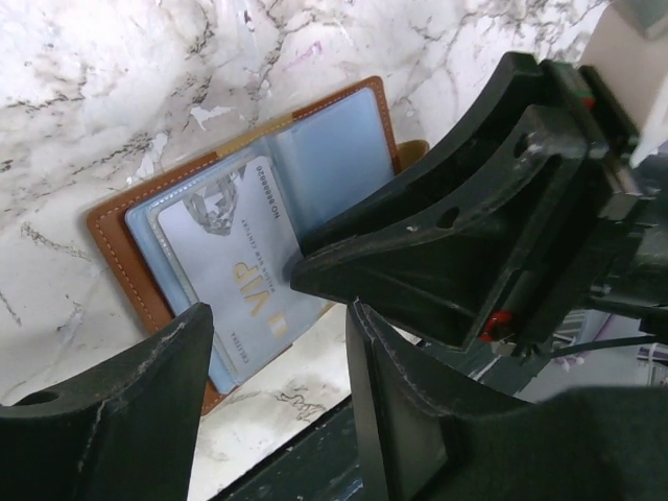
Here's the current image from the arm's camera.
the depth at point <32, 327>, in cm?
The depth is 15.0 centimetres.
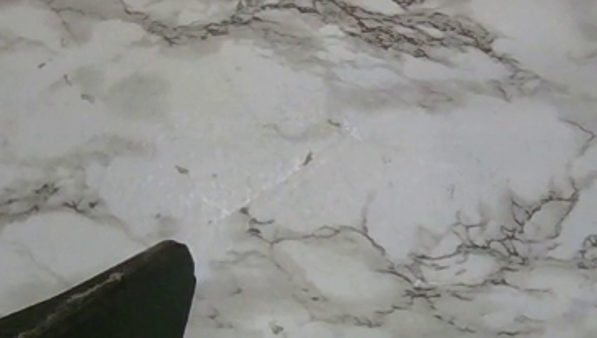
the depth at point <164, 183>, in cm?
The depth is 32.7 centimetres.
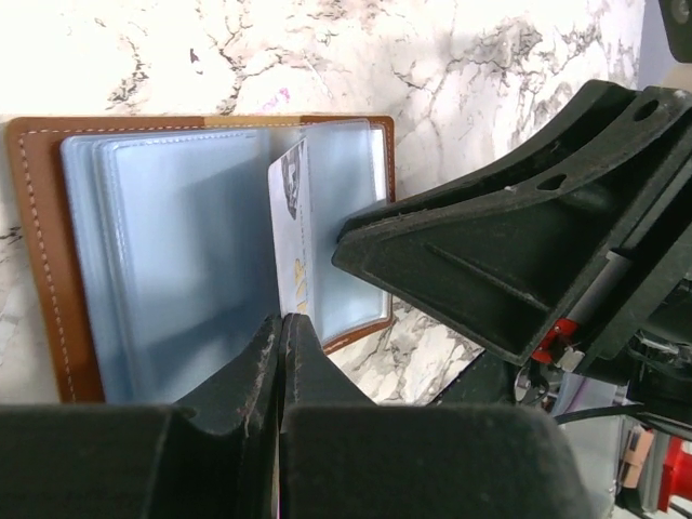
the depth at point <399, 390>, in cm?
The depth is 27.0 centimetres.
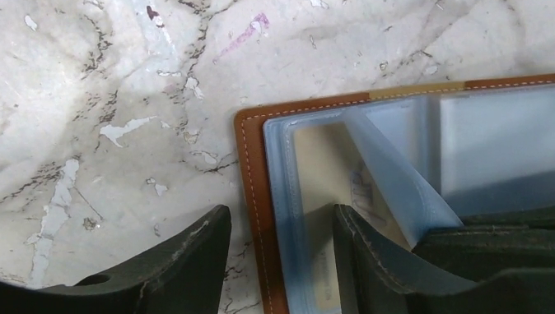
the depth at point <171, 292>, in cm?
The depth is 7.8 centimetres.
